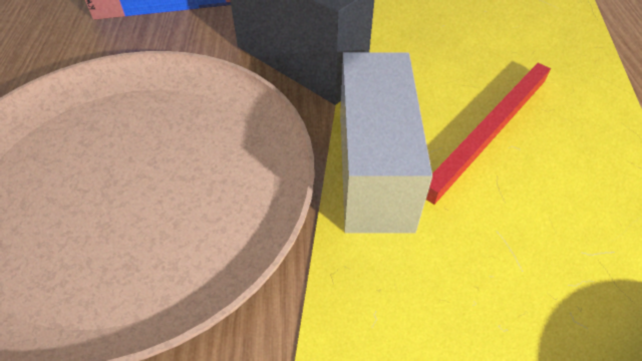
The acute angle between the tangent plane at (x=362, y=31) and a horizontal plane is 90 degrees.
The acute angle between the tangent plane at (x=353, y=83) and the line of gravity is 90 degrees.
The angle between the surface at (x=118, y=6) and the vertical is 0 degrees.
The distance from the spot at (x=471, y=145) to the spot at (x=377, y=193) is 10.4 centimeters.
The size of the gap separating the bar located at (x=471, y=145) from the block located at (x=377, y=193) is 0.6 centimeters.
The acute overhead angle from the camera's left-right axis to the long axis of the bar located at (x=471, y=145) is 49 degrees.
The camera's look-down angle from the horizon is 51 degrees.
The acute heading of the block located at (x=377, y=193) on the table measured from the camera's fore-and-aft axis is 0 degrees.
